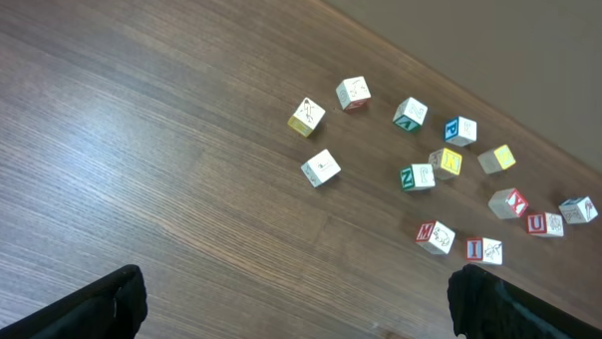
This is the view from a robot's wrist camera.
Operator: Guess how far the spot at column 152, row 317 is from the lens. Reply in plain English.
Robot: The spot at column 152, row 317 lies at roughly 31.3 cm from the camera.
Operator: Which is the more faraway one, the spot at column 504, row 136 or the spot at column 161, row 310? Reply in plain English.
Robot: Of the spot at column 504, row 136 and the spot at column 161, row 310, the more distant from the viewpoint is the spot at column 504, row 136.
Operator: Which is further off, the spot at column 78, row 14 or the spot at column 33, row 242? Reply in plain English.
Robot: Between the spot at column 33, row 242 and the spot at column 78, row 14, the one that lies farther from the camera is the spot at column 78, row 14.
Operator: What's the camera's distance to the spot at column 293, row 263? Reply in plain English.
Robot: The spot at column 293, row 263 lies at roughly 36.3 cm from the camera.
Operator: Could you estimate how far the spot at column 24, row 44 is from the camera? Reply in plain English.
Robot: Along the camera's viewing axis, the spot at column 24, row 44 is 34.2 cm out.
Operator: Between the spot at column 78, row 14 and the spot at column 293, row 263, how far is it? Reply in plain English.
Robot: Straight-line distance, the spot at column 293, row 263 to the spot at column 78, row 14: 37.4 cm.
